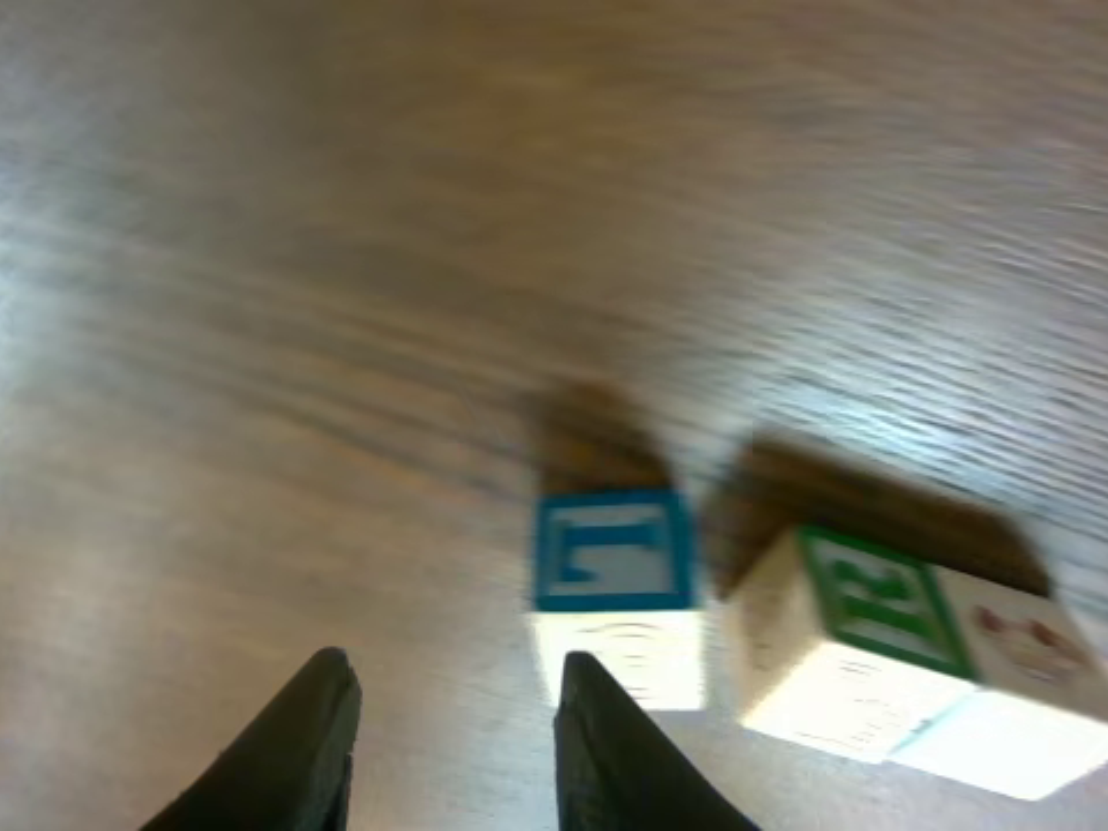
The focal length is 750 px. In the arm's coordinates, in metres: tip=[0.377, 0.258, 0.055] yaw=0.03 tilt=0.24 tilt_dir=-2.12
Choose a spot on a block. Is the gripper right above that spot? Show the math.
Block: at (619, 608)
Going straight down, the gripper lands at: (493, 409)
Error right in the picture: about 0.025 m
Error up in the picture: about -0.022 m
Picture right, in the arm's axes = (cos(yaw), sin(yaw)) = (cos(0.03), sin(0.03)) = (1.000, 0.030)
Picture up, in the arm's axes = (-sin(yaw), cos(yaw)) = (-0.030, 1.000)
Move = error right * picture right + error up * picture up = 0.025 * (1.000, 0.030) + (-0.022) * (-0.030, 1.000) = (0.026, -0.021) m
Goal = tip + move = (0.377, 0.258) + (0.026, -0.021) = (0.403, 0.237) m
Distance to move = sqrt(0.026^2 + (-0.021)^2) = 0.033 m
Lined up (within 0.02 m)? 0.033 >= 0.02, so no
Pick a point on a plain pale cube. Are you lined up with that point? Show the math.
Plain pale cube: at (1039, 728)
Going straight down, the gripper lands at: (493, 409)
Error right in the picture: about 0.100 m
Error up in the picture: about -0.037 m
Picture right, in the arm's axes = (cos(yaw), sin(yaw)) = (cos(0.03), sin(0.03)) = (1.000, 0.030)
Picture up, in the arm's axes = (-sin(yaw), cos(yaw)) = (-0.030, 1.000)
Move = error right * picture right + error up * picture up = 0.100 * (1.000, 0.030) + (-0.037) * (-0.030, 1.000) = (0.101, -0.034) m
Goal = tip + move = (0.377, 0.258) + (0.101, -0.034) = (0.478, 0.224) m
Distance to move = sqrt(0.101^2 + (-0.034)^2) = 0.107 m
Lined up (within 0.02 m)? 0.107 >= 0.02, so no
